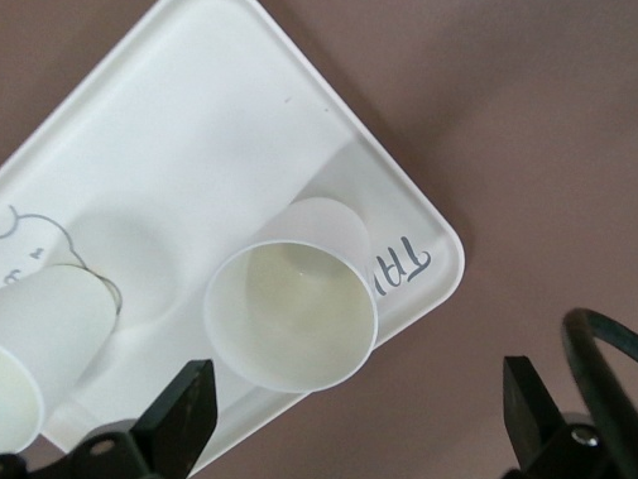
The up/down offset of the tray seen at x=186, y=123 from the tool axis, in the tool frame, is 8.2 cm up.
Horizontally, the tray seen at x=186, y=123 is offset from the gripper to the left.
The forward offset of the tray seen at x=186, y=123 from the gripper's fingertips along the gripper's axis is 11.5 cm.
